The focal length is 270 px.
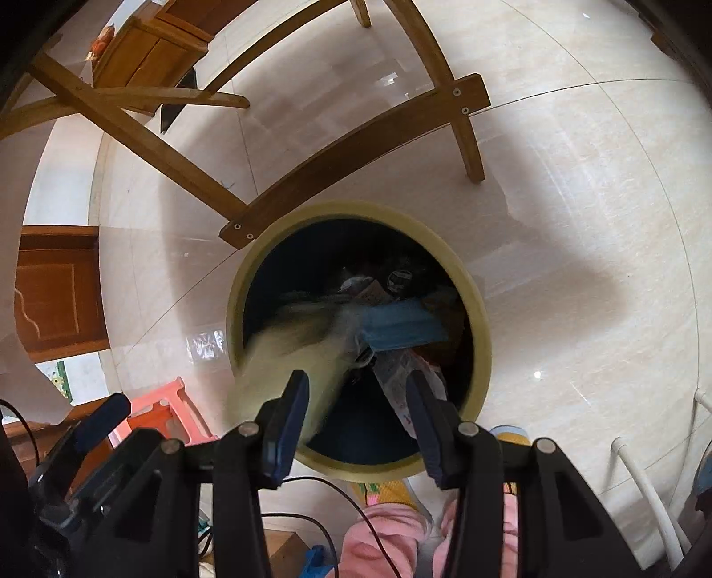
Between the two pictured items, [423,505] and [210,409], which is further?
[210,409]

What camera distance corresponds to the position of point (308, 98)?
1.554 ft

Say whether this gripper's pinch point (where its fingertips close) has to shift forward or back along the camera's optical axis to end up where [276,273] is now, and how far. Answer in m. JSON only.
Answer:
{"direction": "forward", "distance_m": 0.126}

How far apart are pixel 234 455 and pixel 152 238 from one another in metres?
1.034

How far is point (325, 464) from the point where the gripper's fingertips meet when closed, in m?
0.144

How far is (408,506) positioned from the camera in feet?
1.263

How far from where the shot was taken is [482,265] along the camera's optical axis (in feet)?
1.223

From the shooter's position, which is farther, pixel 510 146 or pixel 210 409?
pixel 210 409

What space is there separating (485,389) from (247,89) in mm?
871

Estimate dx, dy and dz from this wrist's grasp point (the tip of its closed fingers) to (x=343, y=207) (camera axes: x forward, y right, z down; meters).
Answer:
(0.063, -0.011, -0.109)

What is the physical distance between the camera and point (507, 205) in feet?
1.133

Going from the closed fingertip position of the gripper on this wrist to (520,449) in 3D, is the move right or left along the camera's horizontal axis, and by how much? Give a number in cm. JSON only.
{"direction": "right", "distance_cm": 5.2}

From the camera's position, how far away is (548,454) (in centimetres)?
5.8

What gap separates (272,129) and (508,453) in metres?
0.687

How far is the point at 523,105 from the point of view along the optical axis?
0.990 ft

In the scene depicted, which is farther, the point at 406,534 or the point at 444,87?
the point at 406,534

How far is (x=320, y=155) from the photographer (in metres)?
0.273

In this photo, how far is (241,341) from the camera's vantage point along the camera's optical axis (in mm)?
247

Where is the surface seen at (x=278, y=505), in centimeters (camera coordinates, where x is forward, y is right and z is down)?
(62.5, -23.2, 59.2)

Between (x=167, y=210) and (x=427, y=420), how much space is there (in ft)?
3.187

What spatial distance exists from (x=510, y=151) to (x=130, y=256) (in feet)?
4.458

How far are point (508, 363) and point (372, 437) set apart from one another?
0.248m

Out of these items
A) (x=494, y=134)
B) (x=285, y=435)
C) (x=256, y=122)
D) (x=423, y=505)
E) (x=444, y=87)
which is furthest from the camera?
(x=256, y=122)

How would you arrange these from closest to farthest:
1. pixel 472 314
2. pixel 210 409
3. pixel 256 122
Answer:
1. pixel 472 314
2. pixel 256 122
3. pixel 210 409

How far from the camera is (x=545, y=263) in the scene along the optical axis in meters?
0.331

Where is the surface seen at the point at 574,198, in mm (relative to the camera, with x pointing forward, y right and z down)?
(296, 336, -167)

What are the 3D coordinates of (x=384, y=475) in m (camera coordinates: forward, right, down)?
(0.194, 0.023, 0.140)
